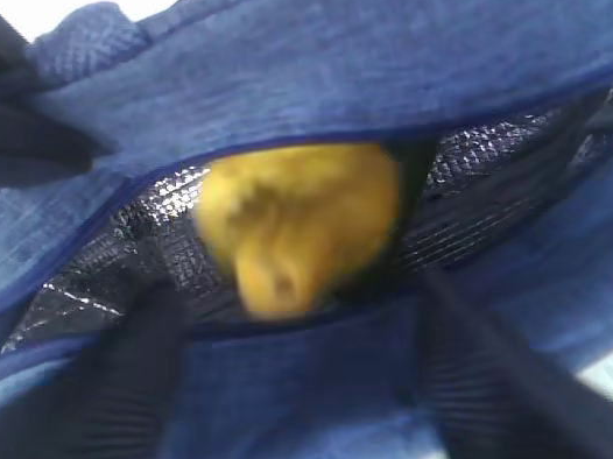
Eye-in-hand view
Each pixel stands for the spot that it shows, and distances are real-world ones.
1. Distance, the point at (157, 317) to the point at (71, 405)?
In the real scene, the point at (157, 317) and the point at (71, 405) are separated by 3.5 centimeters, point to point.
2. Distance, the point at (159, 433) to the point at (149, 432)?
In the real scene, the point at (159, 433) and the point at (149, 432) are separated by 0.9 centimeters, point to point.
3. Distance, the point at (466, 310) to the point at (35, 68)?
In the real scene, the point at (466, 310) and the point at (35, 68) are separated by 8.7 centimeters, point to point.
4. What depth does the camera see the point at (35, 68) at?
In this image, the depth of the point at (35, 68) is roughly 9.9 centimeters.
